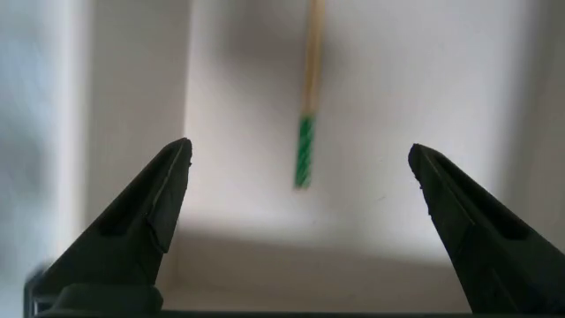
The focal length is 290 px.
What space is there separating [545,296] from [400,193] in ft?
0.789

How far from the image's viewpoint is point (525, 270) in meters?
0.068

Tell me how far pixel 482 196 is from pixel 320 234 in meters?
0.228

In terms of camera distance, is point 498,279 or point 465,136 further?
point 465,136

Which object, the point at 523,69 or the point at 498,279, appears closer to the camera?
the point at 498,279

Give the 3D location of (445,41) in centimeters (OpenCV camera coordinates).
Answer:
(16.2, -11.5, 28.3)

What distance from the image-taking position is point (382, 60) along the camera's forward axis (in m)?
0.290

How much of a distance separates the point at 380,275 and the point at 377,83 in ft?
0.655

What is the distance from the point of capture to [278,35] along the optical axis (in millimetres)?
288

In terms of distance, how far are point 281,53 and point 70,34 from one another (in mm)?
178

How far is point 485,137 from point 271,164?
217 millimetres

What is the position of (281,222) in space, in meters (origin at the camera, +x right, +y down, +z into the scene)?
(0.000, 0.069, 0.310)

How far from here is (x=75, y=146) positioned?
0.594ft

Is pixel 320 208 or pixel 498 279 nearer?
pixel 498 279

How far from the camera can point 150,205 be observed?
8.6 centimetres

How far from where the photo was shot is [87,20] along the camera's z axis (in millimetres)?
174

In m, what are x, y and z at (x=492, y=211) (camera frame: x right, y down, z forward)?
(0.063, 0.016, 0.085)

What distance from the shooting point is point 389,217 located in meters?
0.297

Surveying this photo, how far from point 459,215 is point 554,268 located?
0.082 ft

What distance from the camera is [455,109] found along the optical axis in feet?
0.948

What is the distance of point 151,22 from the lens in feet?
0.757
